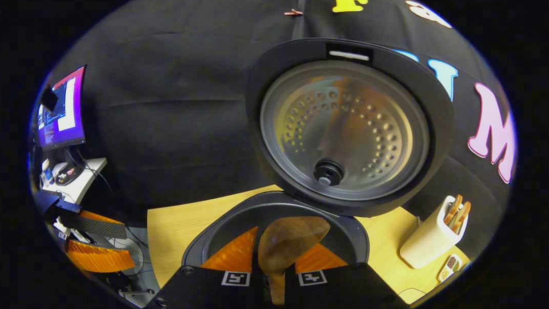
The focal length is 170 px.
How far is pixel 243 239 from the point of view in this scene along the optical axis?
102mm

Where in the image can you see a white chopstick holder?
(433,239)

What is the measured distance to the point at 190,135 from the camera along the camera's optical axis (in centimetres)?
83.3

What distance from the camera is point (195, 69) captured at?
66.9 cm

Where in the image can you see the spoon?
(291,239)

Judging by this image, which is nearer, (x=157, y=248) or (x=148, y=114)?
(x=157, y=248)

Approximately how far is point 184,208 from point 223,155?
621 mm

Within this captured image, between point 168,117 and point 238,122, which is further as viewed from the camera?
point 238,122

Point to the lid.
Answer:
[344, 127]

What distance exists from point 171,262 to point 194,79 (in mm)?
890

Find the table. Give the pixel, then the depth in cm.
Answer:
(168, 234), 32.6 cm

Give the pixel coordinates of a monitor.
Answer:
[61, 109]

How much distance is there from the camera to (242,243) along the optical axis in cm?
9.7

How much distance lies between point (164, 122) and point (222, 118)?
1.118 feet

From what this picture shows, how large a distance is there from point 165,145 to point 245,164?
56.5 cm

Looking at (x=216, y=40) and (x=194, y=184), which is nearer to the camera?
(x=216, y=40)

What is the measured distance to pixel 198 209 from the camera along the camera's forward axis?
0.429 metres

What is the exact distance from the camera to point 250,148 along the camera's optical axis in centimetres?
109.9

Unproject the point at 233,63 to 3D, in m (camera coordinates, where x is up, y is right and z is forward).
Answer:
(0.583, -0.227, 0.765)

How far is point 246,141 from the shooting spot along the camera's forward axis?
106.1 cm

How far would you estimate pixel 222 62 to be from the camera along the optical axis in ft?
2.393

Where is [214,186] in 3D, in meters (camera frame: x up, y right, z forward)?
(-0.254, -0.420, 1.077)
